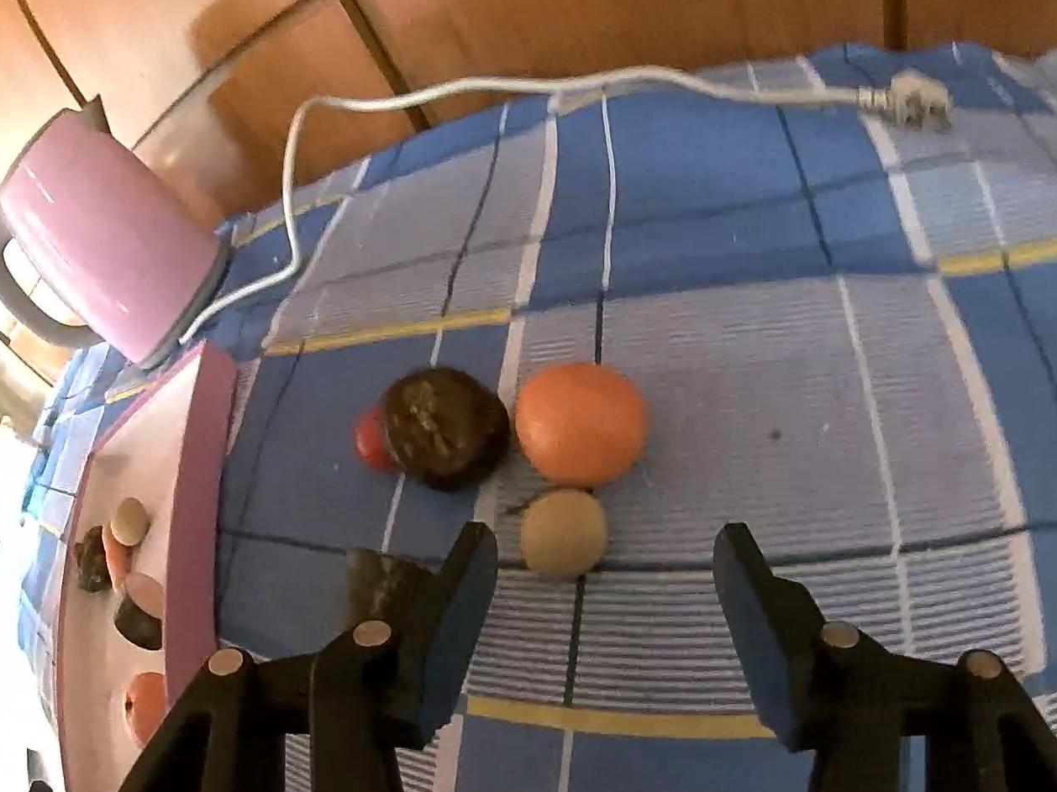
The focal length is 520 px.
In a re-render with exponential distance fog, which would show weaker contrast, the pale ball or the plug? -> The plug
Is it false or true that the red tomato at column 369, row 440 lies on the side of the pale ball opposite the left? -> False
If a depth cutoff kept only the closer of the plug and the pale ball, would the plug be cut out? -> Yes
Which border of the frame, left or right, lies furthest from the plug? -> Left
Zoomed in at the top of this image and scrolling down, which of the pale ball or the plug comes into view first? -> The plug
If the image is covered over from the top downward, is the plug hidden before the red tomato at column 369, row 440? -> Yes
